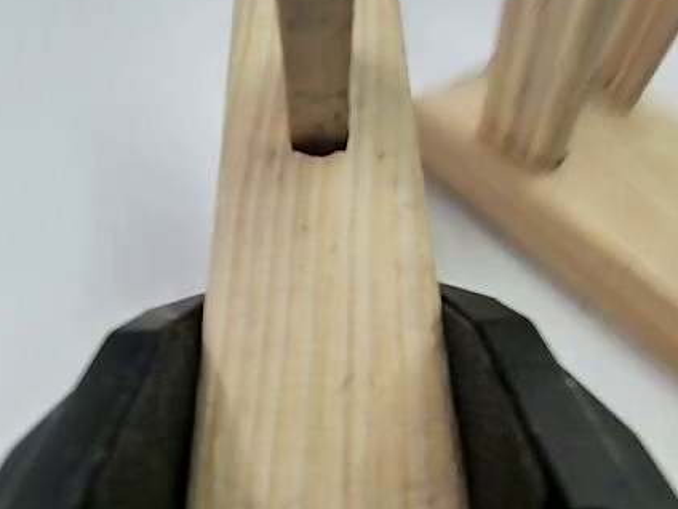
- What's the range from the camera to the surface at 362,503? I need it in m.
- 0.067 meters.
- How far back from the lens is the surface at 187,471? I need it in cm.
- 6.9 centimeters.
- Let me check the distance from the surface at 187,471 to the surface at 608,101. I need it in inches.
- 11.3 inches.
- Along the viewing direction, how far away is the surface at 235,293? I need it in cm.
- 8.3 centimeters.
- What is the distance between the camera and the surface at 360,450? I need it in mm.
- 71 millimeters.
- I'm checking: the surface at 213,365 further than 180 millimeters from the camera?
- No.
